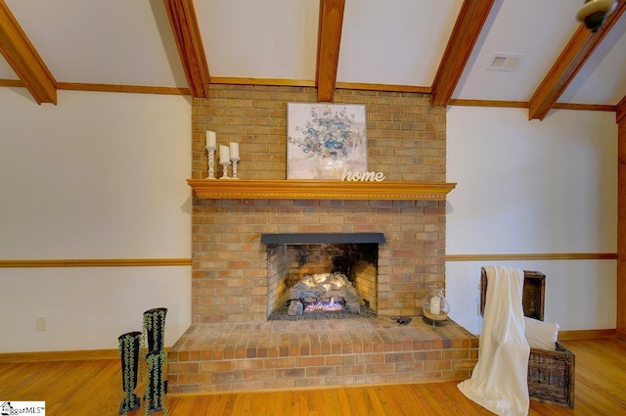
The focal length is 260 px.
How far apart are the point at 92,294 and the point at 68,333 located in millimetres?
378

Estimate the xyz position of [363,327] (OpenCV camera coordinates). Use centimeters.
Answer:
(42, 100, 216)

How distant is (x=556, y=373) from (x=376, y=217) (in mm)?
1603

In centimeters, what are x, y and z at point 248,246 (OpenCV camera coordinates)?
(-56, 33, 226)

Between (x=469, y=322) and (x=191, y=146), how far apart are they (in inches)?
121

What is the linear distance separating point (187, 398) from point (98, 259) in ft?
4.57

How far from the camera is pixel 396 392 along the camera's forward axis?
6.01 feet

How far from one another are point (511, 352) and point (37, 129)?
159 inches

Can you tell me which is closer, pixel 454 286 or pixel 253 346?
pixel 253 346

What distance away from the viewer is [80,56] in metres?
2.04

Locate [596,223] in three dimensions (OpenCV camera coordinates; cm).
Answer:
(284, 16, 259)

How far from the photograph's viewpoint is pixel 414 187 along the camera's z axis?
2176 mm

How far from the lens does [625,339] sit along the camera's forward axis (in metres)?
2.51

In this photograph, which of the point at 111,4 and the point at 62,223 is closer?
the point at 111,4

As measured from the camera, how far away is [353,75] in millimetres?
2258

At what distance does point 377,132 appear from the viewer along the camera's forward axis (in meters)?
2.36

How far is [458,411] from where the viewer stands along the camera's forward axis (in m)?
1.67

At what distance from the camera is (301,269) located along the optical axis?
8.94 ft

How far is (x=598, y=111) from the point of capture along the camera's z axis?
102 inches

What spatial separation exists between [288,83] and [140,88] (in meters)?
1.28

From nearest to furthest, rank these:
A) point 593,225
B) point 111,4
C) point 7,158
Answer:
point 111,4, point 7,158, point 593,225

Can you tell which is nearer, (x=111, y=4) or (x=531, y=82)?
(x=111, y=4)

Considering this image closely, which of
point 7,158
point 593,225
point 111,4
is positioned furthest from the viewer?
point 593,225
